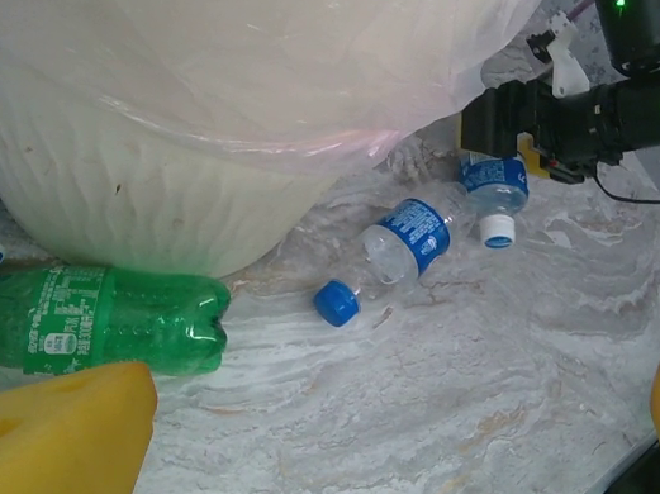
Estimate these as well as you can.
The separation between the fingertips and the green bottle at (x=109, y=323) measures 227 millimeters.
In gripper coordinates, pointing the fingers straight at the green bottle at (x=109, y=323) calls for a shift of 153 millimeters to the left and 98 millimeters down.
